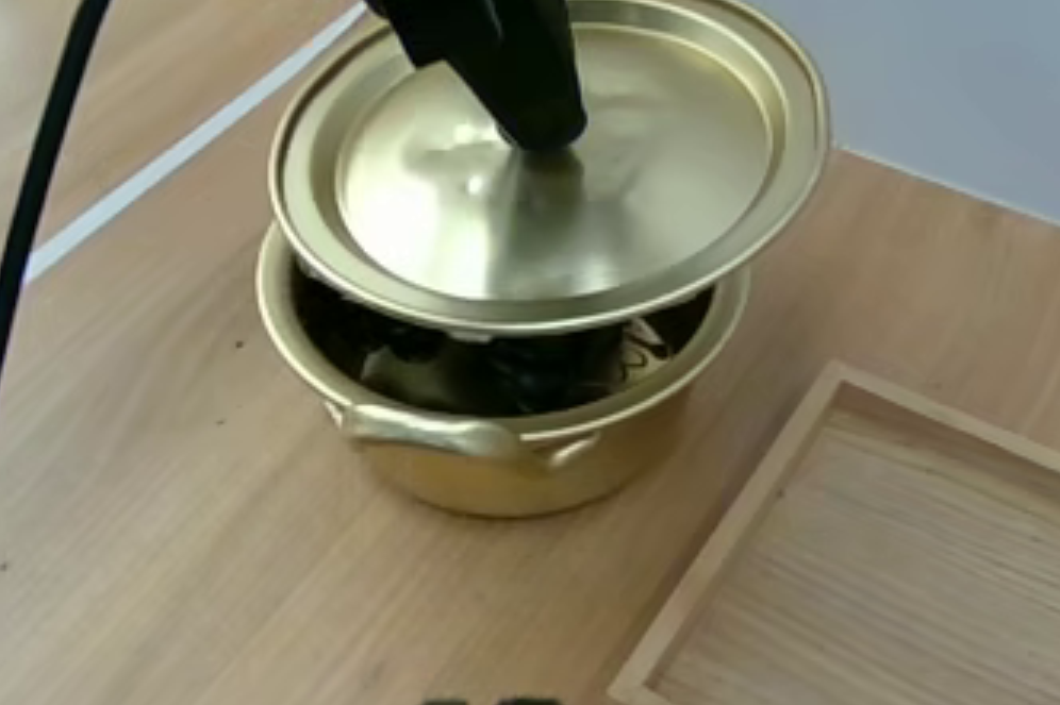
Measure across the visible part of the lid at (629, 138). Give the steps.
True size ~ 17.0 cm
Edge pixels: (284, 229), (822, 88)
Apparent size = sqrt((822 - 284)**2 + (229 - 88)**2) = 556 px
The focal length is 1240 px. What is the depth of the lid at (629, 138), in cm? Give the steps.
Depth = focal length * true size / apparent size = 1240 * 17.0 / 556 = 37.9 cm
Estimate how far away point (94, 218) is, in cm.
53.7
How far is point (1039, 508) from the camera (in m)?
0.430
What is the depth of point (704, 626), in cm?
39.8
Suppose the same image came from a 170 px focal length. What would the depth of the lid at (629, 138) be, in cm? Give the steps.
Depth = focal length * true size / apparent size = 170 * 17.0 / 556 = 5.2 cm
